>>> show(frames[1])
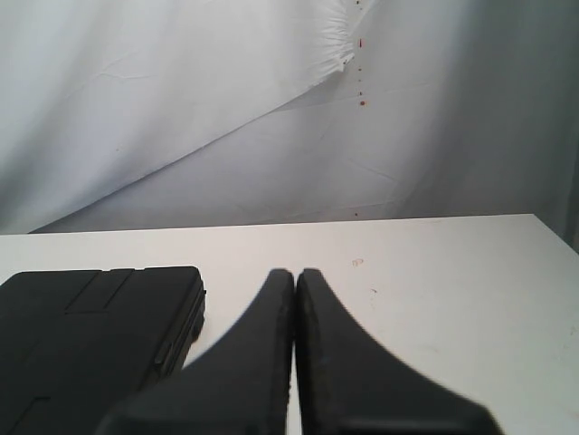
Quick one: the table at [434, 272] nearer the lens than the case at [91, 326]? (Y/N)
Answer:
N.
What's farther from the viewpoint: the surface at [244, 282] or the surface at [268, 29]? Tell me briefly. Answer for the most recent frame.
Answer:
The surface at [268, 29] is farther.
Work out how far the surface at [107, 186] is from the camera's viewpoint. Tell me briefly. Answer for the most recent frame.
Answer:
The surface at [107, 186] sits about 38 inches away.
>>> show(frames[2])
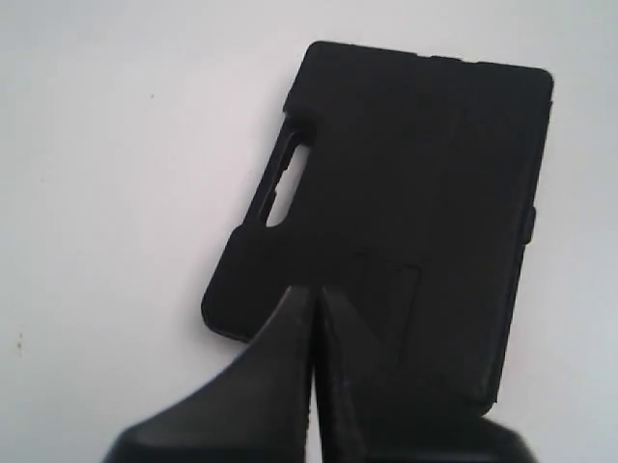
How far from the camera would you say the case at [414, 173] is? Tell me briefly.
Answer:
Around 15 inches.
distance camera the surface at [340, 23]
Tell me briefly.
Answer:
That's 21 inches.
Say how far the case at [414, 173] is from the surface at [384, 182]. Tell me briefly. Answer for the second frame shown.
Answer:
It comes to 1 inch.
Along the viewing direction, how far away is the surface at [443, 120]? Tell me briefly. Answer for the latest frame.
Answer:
Estimated at 16 inches.
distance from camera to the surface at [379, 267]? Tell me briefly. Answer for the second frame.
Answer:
Close to 14 inches.
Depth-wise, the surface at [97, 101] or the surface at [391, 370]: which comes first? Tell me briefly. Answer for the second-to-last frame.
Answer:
The surface at [391, 370] is in front.
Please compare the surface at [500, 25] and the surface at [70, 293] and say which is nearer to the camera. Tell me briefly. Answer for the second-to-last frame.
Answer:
The surface at [70, 293], it seems.
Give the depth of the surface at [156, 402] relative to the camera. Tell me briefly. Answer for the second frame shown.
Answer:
It's about 15 inches away.
